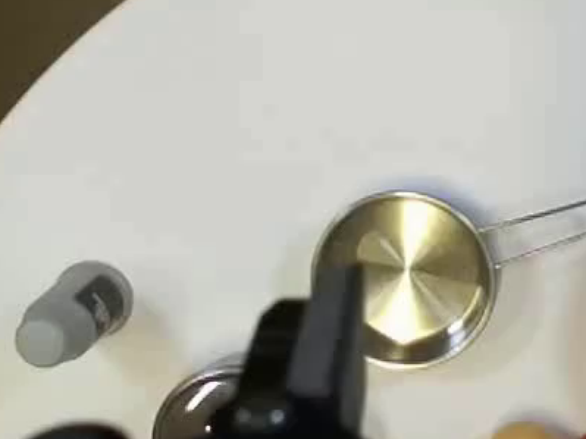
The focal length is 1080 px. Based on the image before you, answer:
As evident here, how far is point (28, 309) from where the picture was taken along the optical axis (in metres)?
0.631

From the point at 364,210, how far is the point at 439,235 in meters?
0.043

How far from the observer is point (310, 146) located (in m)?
0.600

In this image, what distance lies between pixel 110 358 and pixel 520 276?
0.249m

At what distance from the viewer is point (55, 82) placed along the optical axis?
0.636m

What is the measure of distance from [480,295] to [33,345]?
0.243 meters

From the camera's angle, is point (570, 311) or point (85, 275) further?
point (85, 275)

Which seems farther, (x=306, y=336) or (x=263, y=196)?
(x=263, y=196)

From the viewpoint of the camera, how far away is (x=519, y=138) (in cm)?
56.7

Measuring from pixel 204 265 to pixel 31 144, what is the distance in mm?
121

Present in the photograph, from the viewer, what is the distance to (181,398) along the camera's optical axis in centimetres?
64.2

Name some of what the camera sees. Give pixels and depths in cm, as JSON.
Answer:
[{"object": "small steel pan", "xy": [407, 267], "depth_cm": 58.9}]

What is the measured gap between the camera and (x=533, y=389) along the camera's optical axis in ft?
1.963

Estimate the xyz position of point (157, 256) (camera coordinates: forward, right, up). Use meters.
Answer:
(0.641, -0.076, -0.021)

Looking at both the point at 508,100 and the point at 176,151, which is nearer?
the point at 508,100

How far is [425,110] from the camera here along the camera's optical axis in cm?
57.8

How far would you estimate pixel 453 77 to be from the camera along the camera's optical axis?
0.570 metres

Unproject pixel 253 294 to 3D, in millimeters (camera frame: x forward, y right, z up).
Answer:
(630, -21, -43)
